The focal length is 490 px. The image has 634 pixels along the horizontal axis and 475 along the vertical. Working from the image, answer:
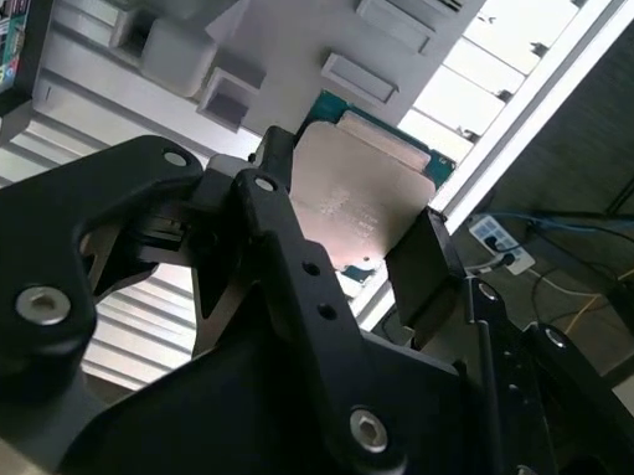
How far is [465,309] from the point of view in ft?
0.364

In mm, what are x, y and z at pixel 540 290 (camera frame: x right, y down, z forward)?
(699, 166, 1539)

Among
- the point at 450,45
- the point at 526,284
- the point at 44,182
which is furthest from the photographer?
the point at 526,284

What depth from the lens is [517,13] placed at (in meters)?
0.336

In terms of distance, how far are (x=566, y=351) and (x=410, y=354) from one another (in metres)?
0.043

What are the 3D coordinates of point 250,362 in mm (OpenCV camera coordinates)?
(-10, 18, 73)

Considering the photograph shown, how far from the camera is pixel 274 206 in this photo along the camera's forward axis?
0.101 m

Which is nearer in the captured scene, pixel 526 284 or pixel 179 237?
pixel 179 237

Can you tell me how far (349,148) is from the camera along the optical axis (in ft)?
0.443

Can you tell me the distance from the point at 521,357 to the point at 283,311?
49 millimetres

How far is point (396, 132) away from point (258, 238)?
0.065 meters

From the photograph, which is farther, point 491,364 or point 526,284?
point 526,284

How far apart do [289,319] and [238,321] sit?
2.0 cm

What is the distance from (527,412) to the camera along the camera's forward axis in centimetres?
8.1

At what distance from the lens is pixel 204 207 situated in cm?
10.3

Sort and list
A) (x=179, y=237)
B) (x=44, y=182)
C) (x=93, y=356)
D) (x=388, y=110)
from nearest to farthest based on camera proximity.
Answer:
(x=44, y=182)
(x=179, y=237)
(x=388, y=110)
(x=93, y=356)

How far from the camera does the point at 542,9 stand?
334mm

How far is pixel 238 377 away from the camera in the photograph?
0.231ft

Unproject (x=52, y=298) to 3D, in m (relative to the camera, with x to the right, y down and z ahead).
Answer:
(-0.033, 0.008, 0.062)

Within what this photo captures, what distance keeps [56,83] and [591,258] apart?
4.775 feet

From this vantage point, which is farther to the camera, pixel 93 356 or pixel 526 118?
pixel 93 356

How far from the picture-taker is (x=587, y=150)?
1.248 metres

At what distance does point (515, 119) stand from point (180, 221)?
0.347 m
